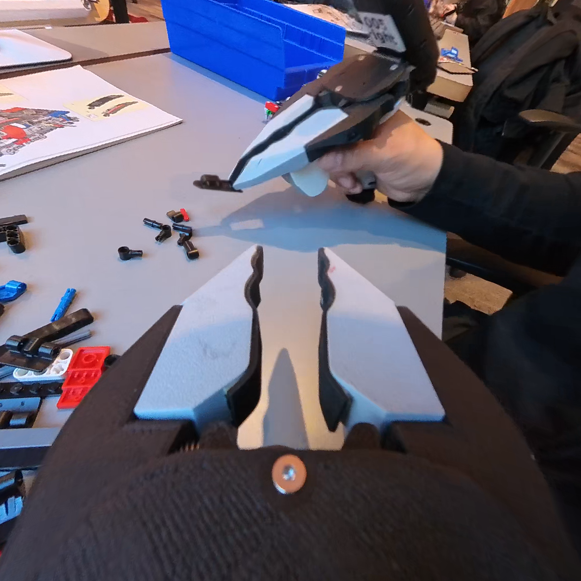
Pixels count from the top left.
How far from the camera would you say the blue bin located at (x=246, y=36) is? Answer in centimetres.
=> 43.3 centimetres
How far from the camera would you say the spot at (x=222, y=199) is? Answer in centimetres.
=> 28.4 centimetres
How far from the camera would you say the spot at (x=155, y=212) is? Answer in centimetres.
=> 25.3 centimetres
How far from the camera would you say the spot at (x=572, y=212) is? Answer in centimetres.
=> 27.9 centimetres
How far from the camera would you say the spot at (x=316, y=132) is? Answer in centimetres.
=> 20.7 centimetres
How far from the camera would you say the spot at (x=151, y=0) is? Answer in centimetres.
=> 328.0 centimetres
